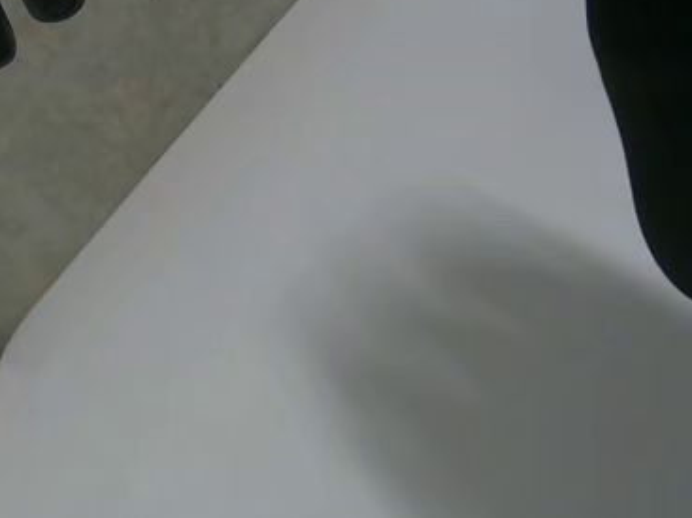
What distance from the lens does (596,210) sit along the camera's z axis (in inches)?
9.36

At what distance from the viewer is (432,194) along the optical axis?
30.7cm

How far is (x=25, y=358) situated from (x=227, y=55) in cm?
32.0

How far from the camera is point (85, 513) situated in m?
0.353

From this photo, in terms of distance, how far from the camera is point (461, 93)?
339 mm

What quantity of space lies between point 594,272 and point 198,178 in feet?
1.239

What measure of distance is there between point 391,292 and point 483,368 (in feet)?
0.212

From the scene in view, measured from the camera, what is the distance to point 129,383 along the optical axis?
16.10 inches

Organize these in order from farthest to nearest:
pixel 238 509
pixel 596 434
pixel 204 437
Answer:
pixel 204 437, pixel 238 509, pixel 596 434

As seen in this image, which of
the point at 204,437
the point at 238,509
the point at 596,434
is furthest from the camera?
the point at 204,437

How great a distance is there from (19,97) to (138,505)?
430 mm

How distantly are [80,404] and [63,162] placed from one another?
28.7 cm

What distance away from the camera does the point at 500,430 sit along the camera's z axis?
0.212 metres

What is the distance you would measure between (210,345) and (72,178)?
1.191 ft

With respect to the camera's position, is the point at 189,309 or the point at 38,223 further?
the point at 38,223

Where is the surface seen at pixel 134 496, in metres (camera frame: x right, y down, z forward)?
(-0.095, 0.107, 0.329)

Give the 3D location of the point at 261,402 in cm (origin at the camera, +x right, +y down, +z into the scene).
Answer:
(-3.5, 5.8, 30.2)

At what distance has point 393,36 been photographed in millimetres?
439

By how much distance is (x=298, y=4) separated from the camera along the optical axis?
650 mm

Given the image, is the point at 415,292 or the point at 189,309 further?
the point at 189,309

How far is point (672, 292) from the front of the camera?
0.200m

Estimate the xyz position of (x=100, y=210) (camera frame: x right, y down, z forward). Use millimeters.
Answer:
(-230, -46, 675)

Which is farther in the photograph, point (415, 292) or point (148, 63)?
point (148, 63)
